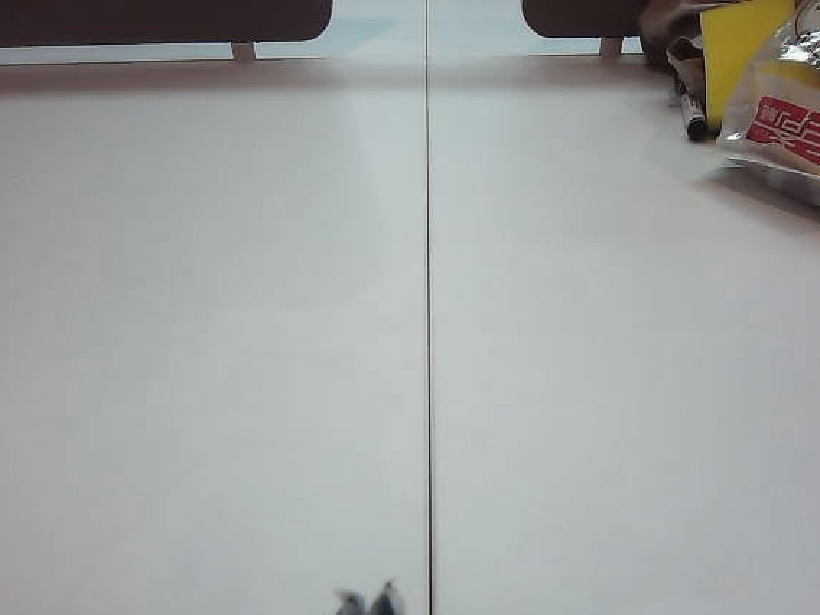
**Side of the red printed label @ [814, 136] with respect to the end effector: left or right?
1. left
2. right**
2

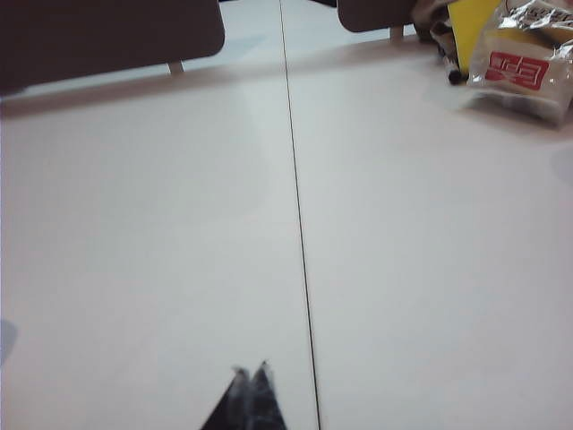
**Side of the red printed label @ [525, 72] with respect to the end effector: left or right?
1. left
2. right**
2

